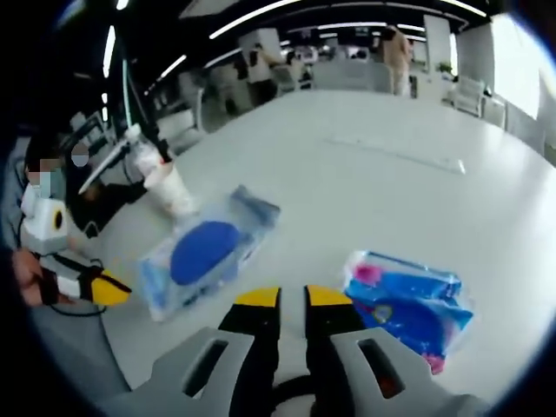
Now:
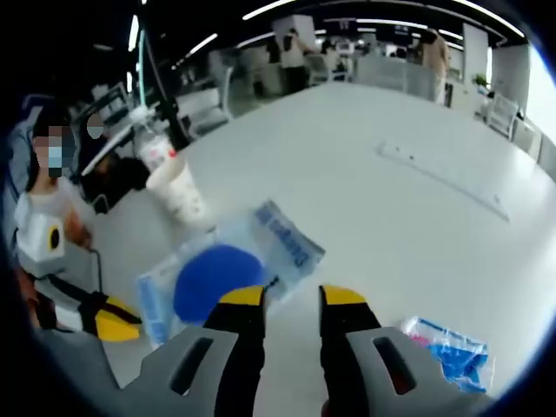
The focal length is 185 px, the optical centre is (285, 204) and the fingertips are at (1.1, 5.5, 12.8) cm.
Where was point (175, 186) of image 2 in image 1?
[168, 182]
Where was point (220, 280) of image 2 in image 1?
[206, 247]
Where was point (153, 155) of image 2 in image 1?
[147, 164]
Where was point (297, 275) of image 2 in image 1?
[264, 231]
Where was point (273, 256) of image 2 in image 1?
[245, 221]
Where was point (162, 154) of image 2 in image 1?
[153, 163]
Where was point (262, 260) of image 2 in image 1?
[237, 225]
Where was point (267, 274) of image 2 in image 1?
[241, 234]
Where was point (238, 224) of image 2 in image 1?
[218, 205]
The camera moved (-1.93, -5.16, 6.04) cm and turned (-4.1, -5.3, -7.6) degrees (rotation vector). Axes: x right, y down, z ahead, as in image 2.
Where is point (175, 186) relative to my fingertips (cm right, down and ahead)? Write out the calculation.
In image 1: (168, 182)
Lens distortion: too large to triangulate
Depth ≈ 18.9 cm
Right of the camera ≈ -12.9 cm
Down from the camera ≈ -2.1 cm
From the fingertips = (right, down, depth) − fingertips = (-12.9, -2.1, 18.9) − (1.1, 5.5, 12.8) = (-14.0, -7.6, 6.1) cm
Between the fingers? no
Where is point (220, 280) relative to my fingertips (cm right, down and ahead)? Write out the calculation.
In image 1: (206, 247)
Lens distortion: too large to triangulate
Depth ≈ 16.4 cm
Right of the camera ≈ -6.5 cm
Down from the camera ≈ 7.6 cm
From the fingertips = (right, down, depth) − fingertips = (-6.5, 7.6, 16.4) − (1.1, 5.5, 12.8) = (-7.6, 2.1, 3.6) cm
Between the fingers? no
